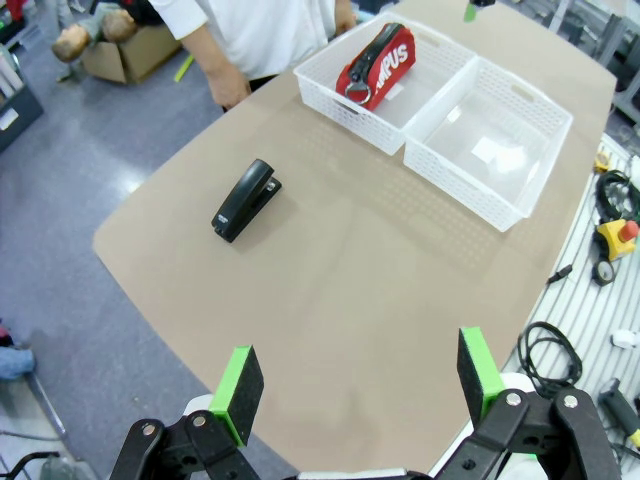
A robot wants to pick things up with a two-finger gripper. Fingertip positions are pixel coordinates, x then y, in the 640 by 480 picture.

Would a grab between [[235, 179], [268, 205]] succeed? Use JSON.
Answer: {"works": true}

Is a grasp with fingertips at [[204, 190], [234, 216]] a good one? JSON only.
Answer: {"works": false, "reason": "finger_hits_object"}

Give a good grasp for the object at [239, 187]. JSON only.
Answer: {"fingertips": [[228, 184], [263, 214]]}

